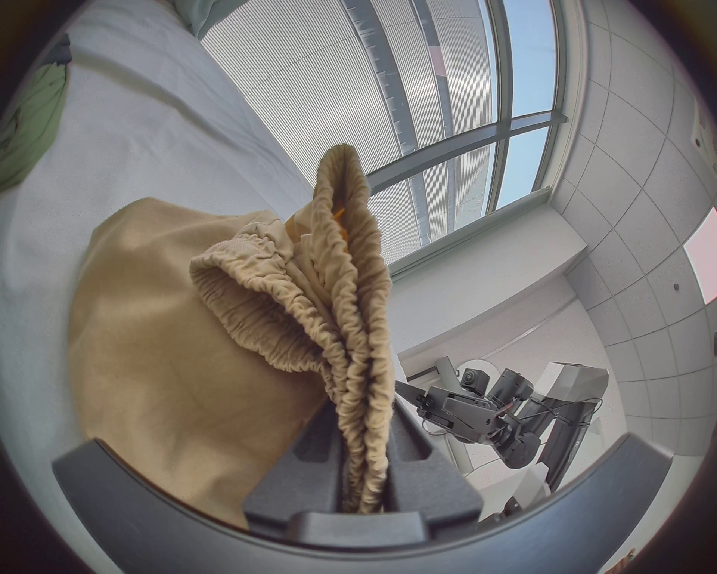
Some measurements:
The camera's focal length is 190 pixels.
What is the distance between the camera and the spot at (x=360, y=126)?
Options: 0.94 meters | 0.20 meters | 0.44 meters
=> 0.94 meters
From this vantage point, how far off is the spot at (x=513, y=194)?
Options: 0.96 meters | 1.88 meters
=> 1.88 meters
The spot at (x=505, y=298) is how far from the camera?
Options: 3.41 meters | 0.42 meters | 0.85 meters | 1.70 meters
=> 1.70 meters
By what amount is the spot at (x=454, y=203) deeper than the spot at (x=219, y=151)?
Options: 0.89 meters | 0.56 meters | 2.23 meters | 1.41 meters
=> 1.41 meters
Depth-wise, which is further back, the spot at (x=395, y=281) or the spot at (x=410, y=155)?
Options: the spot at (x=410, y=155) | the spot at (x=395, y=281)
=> the spot at (x=395, y=281)
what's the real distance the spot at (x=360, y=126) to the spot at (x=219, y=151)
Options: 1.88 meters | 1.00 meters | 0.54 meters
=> 1.00 meters
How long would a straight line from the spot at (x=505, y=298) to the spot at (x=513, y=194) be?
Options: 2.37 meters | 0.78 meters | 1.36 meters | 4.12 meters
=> 1.36 meters
